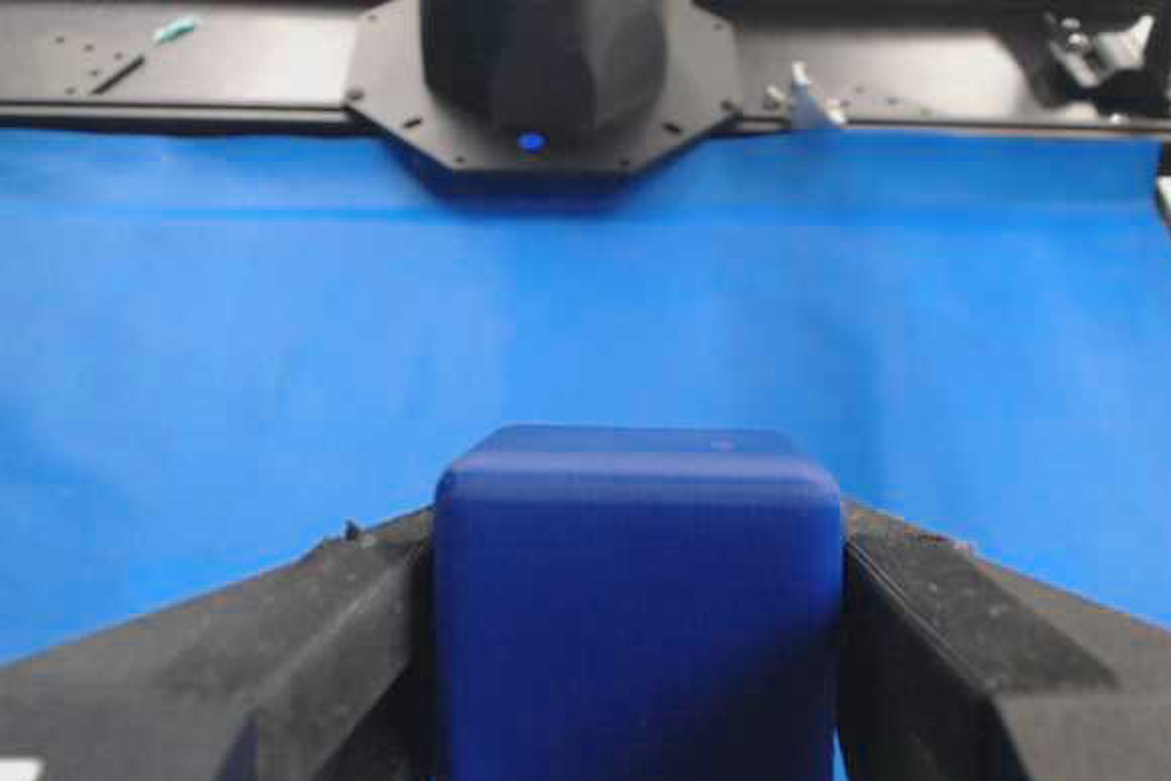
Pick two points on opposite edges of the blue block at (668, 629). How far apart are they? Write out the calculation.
Real size ≈ 4.2 cm
Endpoints: (433, 627), (837, 632)
Size in the image = √((837 - 433)² + (632 - 627)²) = 404 px
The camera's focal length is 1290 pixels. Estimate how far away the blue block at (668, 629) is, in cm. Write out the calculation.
Distance from the camera = focal length · real size / size in the image = 1290 · 4.2 / 404 = 13.4 cm
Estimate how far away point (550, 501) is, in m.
0.132
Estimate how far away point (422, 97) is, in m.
0.640
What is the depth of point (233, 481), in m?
0.499
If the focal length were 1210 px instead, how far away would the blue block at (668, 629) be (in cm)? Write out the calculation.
Distance from the camera = focal length · real size / size in the image = 1210 · 4.2 / 404 = 12.6 cm
